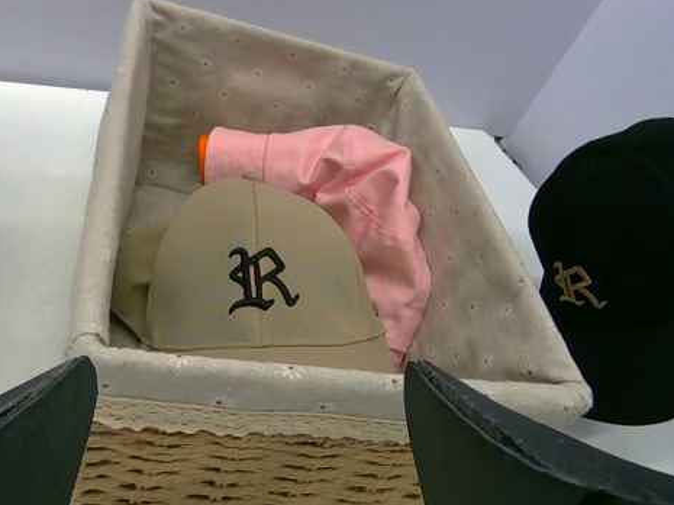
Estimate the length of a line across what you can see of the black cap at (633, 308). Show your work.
Real size ≈ 24.0 cm
Edges: (633, 125), (633, 424)
Apparent size = 424 - 125 = 299 px
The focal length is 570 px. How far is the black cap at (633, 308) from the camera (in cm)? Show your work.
Distance from the camera = focal length × real size / apparent size = 570 × 24.0 / 299 = 45.8 cm
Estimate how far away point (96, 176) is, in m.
0.292
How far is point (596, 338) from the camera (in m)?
0.480
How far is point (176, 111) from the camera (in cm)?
50.4
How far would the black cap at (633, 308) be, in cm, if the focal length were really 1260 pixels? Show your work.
Distance from the camera = focal length × real size / apparent size = 1260 × 24.0 / 299 = 101.1 cm
